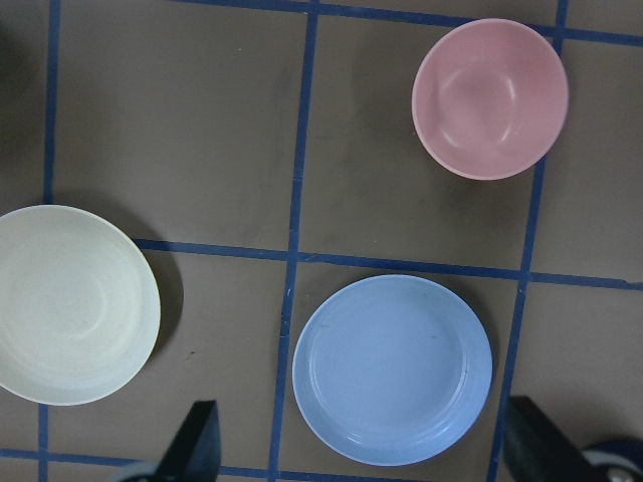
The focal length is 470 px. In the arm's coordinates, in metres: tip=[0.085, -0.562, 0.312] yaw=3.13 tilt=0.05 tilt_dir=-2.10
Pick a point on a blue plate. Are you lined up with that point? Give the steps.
Blue plate: at (392, 369)
Going straight down, the gripper lands at: (331, 279)
Offset right in the image ≈ 0.061 m
Offset up in the image ≈ -0.096 m
Image right, in the arm's axes = (cos(yaw), sin(yaw)) = (cos(3.13), sin(3.13)) = (-1.000, 0.012)
Image up, in the arm's axes = (-sin(yaw), cos(yaw)) = (-0.012, -1.000)
Move = offset right × image right + offset up × image up = 0.061 × (-1.000, 0.012) + (-0.096) × (-0.012, -1.000) = (-0.060, 0.097) m
Target = tip + move = (0.085, -0.562) + (-0.060, 0.097) = (0.025, -0.465) m
Length of the move = √((-0.060)² + 0.097²) = 0.114 m
Lined up (within 0.02 m)? 0.114 ≥ 0.02, so no
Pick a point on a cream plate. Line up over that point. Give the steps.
Cream plate: at (69, 304)
Going straight down, the gripper lands at: (331, 279)
Offset right in the image ≈ -0.264 m
Offset up in the image ≈ -0.020 m
Image right, in the arm's axes = (cos(yaw), sin(yaw)) = (cos(3.13), sin(3.13)) = (-1.000, 0.012)
Image up, in the arm's axes = (-sin(yaw), cos(yaw)) = (-0.012, -1.000)
Move = offset right × image right + offset up × image up = -0.264 × (-1.000, 0.012) + (-0.020) × (-0.012, -1.000) = (0.264, 0.017) m
Target = tip + move = (0.085, -0.562) + (0.264, 0.017) = (0.349, -0.545) m
Length of the move = √(0.264² + 0.017²) = 0.265 m
Already lined up (within 0.02 m)? 0.265 ≥ 0.02, so no
